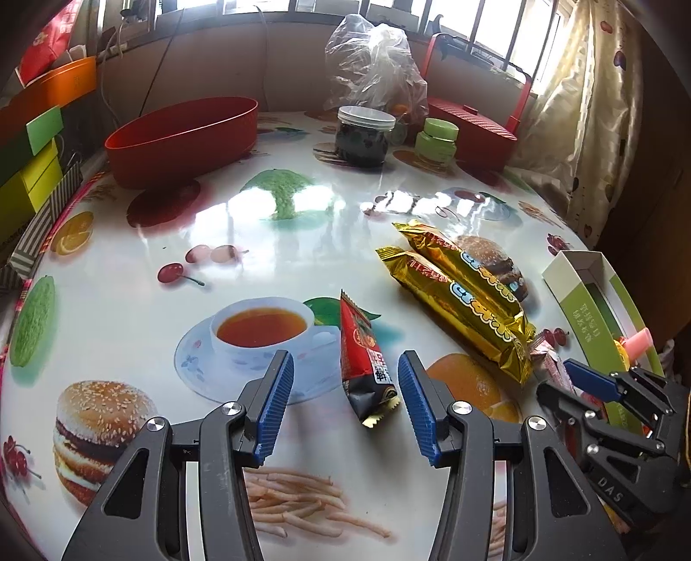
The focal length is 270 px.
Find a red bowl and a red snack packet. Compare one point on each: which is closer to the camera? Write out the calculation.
Red bowl: at (178, 143), depth ≈ 19.5 cm
Red snack packet: at (370, 390), depth ≈ 10.8 cm
Comparison: 10.8 < 19.5
Answer: red snack packet
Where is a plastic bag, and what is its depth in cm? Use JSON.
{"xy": [372, 70], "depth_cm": 28.2}
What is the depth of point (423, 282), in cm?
16.4
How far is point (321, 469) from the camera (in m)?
0.106
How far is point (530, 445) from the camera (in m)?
0.055
